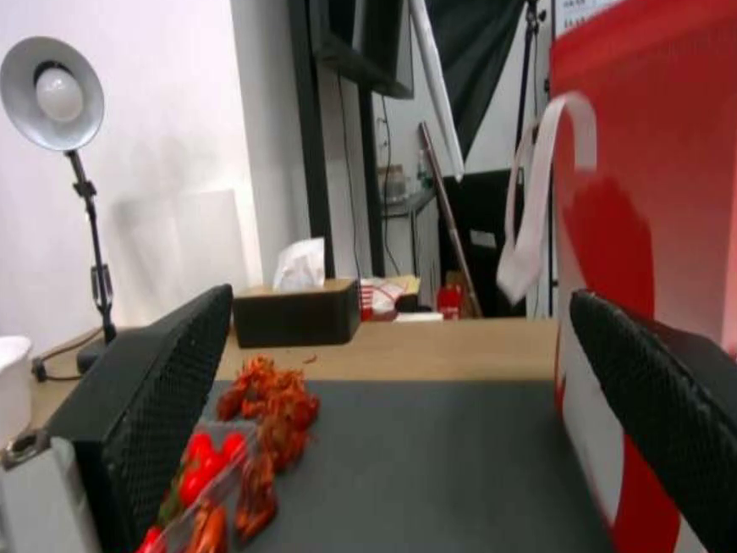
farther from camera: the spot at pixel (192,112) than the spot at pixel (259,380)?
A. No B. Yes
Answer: B
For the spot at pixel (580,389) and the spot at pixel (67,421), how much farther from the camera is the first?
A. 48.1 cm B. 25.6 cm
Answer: B
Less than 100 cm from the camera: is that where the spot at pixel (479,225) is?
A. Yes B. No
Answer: B
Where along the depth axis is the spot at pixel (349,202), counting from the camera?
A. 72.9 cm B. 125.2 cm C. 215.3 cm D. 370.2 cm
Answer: B
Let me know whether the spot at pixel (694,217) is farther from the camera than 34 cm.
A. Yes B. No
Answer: B
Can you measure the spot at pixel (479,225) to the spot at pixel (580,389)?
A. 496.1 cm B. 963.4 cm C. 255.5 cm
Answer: C
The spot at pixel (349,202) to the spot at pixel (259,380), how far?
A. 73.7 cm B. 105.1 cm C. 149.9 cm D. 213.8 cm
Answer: A
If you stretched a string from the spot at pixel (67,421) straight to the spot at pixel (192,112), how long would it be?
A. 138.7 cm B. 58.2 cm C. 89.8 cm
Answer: C
